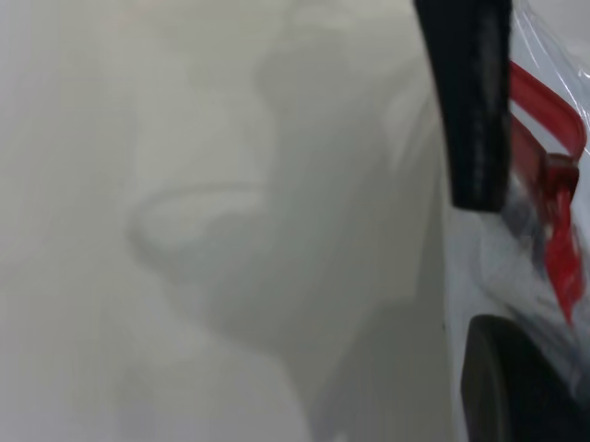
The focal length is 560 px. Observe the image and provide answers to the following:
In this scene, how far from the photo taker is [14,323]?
9.58 inches

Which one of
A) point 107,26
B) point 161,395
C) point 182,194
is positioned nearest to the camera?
point 161,395

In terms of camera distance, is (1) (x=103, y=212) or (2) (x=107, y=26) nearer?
(1) (x=103, y=212)

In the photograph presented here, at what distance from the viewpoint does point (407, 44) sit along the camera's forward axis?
37.1 cm

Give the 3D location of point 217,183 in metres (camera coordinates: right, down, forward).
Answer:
(-0.044, -0.023, 0.294)

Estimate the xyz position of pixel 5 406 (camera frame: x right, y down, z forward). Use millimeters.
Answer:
(-117, 71, 225)

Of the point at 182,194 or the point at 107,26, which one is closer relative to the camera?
the point at 182,194

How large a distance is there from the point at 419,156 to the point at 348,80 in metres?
0.07

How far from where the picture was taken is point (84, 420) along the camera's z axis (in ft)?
0.74

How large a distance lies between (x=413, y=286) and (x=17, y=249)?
18.5cm

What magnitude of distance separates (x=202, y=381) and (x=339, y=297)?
0.232 ft

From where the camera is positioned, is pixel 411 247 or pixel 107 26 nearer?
pixel 411 247

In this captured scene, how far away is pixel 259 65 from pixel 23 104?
0.14 m

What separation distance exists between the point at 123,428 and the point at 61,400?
2.8cm

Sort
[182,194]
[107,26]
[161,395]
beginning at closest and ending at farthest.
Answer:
1. [161,395]
2. [182,194]
3. [107,26]

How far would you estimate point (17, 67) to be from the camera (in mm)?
332

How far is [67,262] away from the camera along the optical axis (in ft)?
0.86

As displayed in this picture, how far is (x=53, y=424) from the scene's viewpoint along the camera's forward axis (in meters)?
0.22

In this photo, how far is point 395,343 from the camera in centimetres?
24.8

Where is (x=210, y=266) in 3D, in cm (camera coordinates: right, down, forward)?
(-4.3, 1.8, 26.5)

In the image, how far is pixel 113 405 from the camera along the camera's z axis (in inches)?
9.00

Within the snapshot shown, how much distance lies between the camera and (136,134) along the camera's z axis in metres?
0.31

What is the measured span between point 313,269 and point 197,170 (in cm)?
8.4
